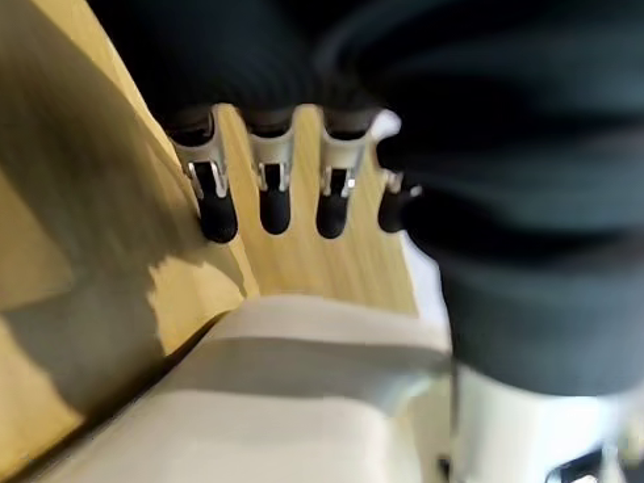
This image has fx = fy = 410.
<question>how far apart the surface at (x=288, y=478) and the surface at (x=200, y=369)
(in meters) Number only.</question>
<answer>0.027</answer>
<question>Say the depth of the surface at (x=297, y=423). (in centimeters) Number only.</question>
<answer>7.4</answer>
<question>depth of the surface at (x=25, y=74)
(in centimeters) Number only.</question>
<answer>6.9</answer>
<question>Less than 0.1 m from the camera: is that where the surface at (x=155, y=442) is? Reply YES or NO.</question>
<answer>YES</answer>
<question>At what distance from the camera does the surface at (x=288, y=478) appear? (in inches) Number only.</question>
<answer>2.5</answer>
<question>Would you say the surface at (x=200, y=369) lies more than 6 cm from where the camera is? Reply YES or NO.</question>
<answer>YES</answer>
